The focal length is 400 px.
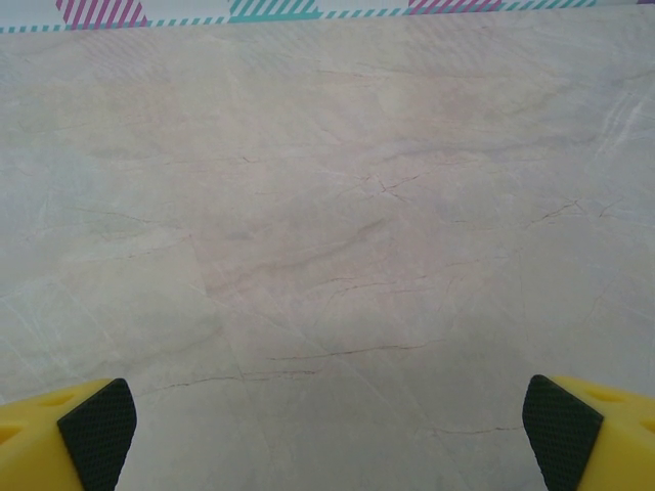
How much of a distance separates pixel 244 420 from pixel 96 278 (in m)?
0.106

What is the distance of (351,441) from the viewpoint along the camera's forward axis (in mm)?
146

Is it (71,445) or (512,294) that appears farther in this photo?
(512,294)

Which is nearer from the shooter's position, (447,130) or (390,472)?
(390,472)

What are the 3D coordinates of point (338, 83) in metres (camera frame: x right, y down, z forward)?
(0.011, -0.117, 0.286)

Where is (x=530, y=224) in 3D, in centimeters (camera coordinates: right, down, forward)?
(10.4, -1.1, 20.0)

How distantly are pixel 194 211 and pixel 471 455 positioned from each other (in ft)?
0.562

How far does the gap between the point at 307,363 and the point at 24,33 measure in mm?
420

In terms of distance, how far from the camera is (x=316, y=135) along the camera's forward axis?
0.250 meters

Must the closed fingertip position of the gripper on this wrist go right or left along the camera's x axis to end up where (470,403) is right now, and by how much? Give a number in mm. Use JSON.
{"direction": "right", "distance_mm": 54}

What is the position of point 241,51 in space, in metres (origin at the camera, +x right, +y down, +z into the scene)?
(-0.066, -0.158, 0.323)

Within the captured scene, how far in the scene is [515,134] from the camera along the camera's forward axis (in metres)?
0.241

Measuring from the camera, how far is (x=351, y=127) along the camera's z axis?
25.3cm

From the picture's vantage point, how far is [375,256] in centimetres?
19.5

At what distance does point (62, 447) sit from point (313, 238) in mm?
145

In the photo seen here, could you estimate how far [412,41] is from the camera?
1.045 feet

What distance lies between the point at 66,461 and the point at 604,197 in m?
0.244

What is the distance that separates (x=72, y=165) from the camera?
247 millimetres

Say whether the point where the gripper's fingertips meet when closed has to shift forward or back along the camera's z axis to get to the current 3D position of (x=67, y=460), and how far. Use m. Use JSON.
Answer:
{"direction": "back", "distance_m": 0.022}

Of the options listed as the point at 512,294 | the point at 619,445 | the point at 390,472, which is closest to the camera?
the point at 619,445

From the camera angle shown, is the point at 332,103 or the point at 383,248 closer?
the point at 383,248

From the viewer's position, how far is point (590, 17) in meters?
0.326

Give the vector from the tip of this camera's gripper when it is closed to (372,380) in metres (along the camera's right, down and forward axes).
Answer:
(0.018, 0.018, 0.066)

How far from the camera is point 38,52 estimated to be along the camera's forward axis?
34.5 centimetres

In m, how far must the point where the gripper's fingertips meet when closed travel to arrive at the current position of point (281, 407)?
0.069

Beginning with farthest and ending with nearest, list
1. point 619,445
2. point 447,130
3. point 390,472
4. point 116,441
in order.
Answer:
1. point 447,130
2. point 390,472
3. point 116,441
4. point 619,445

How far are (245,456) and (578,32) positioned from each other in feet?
1.230
